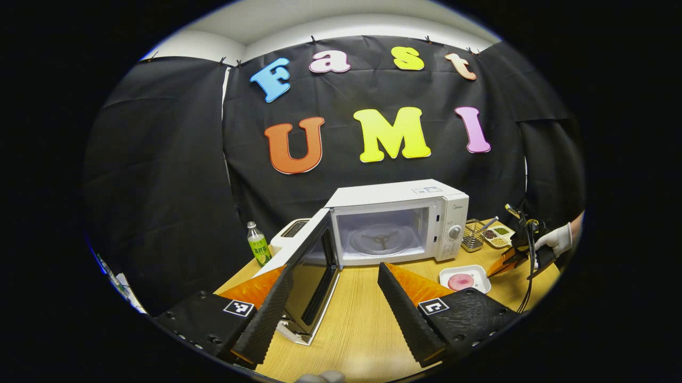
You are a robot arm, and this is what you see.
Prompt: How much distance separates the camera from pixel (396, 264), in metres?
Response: 0.464 metres

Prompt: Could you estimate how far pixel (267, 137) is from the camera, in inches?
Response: 29.0 inches

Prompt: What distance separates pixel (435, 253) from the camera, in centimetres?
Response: 43.2 centimetres

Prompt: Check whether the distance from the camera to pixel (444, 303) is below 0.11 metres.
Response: yep

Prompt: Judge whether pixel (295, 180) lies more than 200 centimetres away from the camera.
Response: nope

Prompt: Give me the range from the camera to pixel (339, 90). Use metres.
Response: 0.696 metres

